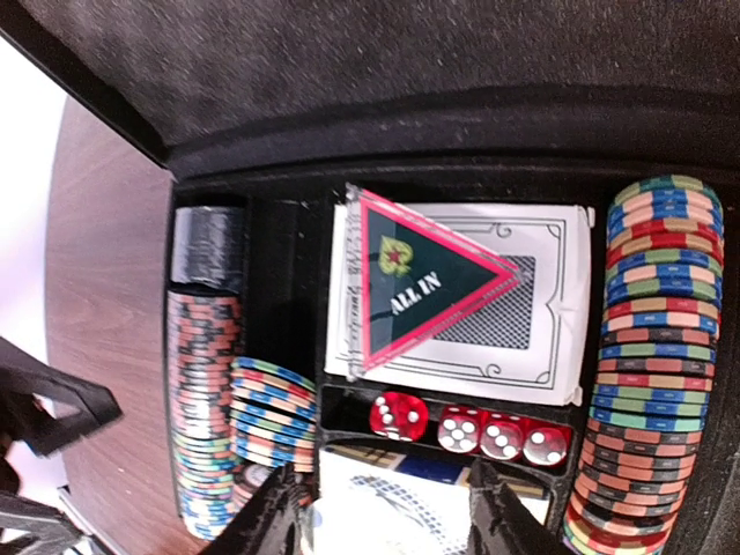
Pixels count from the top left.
### Under 30 centimeters from the camera, the spot at (533, 404)?
Yes

### What's the camera's distance to the spot at (402, 534)? [centimetres] No need to be exact. Digits only.
13

### Please tell me the depth of the spot at (286, 305) as seen from the camera. [centimetres] No need to be exact. Digits only.
18

